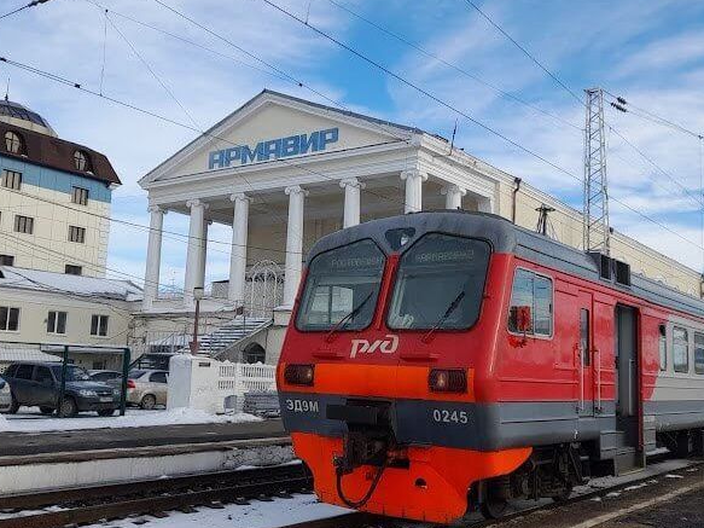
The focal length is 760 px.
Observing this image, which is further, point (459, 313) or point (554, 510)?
point (554, 510)

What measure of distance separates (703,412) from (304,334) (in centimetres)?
825

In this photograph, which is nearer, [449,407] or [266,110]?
[449,407]

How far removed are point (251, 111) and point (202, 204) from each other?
6.01m

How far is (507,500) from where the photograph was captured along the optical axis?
26.7 feet

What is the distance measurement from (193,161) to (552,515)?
36.3m

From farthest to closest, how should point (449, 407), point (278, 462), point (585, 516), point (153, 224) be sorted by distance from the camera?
point (153, 224) → point (278, 462) → point (585, 516) → point (449, 407)

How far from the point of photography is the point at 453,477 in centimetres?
705

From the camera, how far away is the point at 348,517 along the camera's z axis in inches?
312

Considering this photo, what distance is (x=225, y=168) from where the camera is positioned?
3985 centimetres

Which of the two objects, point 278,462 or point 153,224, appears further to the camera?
point 153,224

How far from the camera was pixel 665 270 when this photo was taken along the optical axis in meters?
57.5

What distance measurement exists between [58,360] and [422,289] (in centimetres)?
1817

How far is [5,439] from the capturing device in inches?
592

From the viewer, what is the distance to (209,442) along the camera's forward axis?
15.2 metres

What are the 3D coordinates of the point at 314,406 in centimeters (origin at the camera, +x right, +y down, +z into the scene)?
(-40, 151, 803)

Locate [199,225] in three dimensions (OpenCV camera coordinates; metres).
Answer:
(-8.25, -2.10, 41.05)

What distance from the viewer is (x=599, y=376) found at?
361 inches

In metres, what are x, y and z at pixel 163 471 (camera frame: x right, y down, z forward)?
(-2.80, 3.09, 11.27)

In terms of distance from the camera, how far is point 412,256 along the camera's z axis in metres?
7.94

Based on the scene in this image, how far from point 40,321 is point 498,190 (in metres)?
25.1

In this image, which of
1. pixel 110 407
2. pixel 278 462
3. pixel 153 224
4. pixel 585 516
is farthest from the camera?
pixel 153 224

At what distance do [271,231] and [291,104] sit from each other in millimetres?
12340
